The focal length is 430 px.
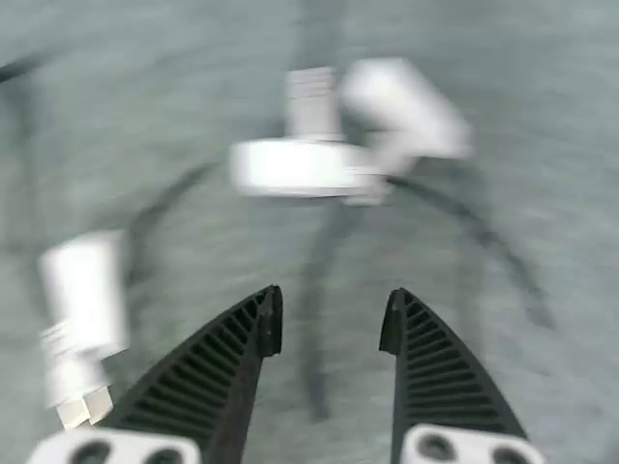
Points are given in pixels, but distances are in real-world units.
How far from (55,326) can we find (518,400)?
256 millimetres

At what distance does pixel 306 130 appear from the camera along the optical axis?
22.2 cm

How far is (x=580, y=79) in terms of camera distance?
24.0 cm

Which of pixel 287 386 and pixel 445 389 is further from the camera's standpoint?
pixel 287 386

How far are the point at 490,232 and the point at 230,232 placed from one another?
14.1cm

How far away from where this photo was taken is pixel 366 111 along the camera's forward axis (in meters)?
0.225

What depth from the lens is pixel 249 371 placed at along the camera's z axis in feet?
0.338

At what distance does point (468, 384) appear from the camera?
0.344 ft

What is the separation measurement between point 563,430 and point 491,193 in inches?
6.05

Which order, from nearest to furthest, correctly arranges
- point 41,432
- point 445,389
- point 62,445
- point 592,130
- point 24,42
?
point 62,445, point 445,389, point 24,42, point 41,432, point 592,130

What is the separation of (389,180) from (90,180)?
5.84 inches

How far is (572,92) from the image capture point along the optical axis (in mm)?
240

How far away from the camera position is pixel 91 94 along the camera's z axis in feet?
0.677

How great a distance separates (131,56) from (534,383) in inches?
11.04

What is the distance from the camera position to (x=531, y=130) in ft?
0.782

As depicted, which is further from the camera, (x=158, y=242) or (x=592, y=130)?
(x=592, y=130)

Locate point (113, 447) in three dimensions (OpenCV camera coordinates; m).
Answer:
(-0.033, 0.034, 0.070)

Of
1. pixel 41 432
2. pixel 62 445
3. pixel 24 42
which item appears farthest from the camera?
pixel 41 432

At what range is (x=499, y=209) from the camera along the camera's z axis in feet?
0.790

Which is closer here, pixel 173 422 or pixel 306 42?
pixel 173 422

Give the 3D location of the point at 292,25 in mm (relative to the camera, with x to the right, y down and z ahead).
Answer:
(-13, -102, 216)

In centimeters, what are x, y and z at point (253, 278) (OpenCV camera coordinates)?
(-3.4, 2.4, 22.6)

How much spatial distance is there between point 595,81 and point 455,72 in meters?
0.082
